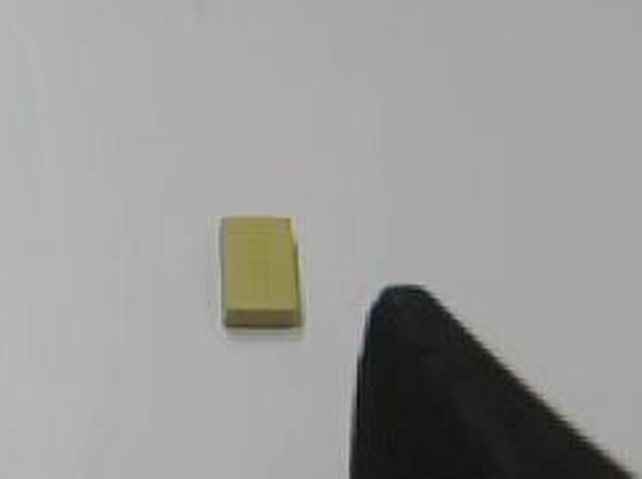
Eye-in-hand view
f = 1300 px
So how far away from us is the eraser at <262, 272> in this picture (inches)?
about 14.8 inches
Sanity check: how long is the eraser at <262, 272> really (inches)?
about 1.3 inches
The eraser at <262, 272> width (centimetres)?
about 2.2 centimetres
